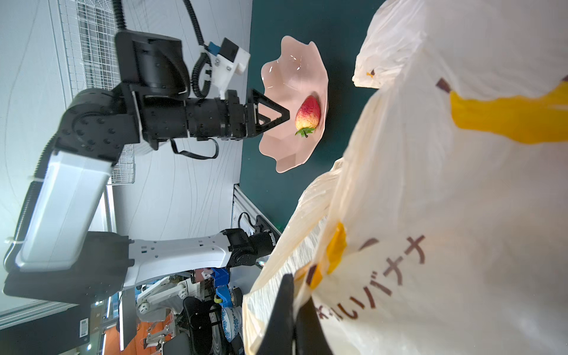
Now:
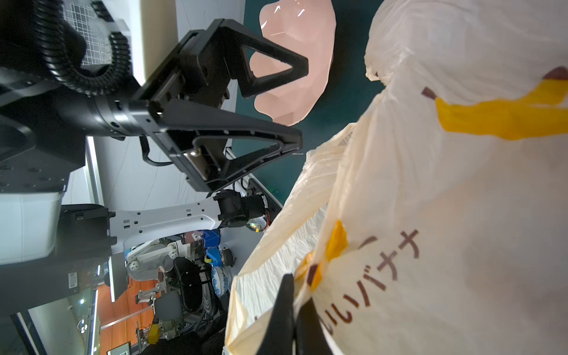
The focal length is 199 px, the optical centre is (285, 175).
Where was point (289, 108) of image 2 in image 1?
[292, 150]
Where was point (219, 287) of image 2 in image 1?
[229, 331]
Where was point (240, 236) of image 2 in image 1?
[249, 274]
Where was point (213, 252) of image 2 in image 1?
[223, 291]
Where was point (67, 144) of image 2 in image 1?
moved
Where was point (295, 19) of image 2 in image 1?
[293, 72]
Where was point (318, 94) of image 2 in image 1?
[318, 138]
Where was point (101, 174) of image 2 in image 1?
[116, 217]
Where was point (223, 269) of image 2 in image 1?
[233, 310]
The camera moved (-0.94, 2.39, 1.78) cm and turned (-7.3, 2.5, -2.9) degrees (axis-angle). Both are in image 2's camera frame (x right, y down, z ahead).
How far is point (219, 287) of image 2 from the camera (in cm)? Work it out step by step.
Same point in image 1: (229, 331)
Lens distortion: small, but non-square pixels can throw off triangulation
Estimated depth ~ 90.8 cm
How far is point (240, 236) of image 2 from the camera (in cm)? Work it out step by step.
Same point in image 1: (249, 274)
Lens distortion: small, but non-square pixels can throw off triangulation
Estimated depth ~ 78.6 cm
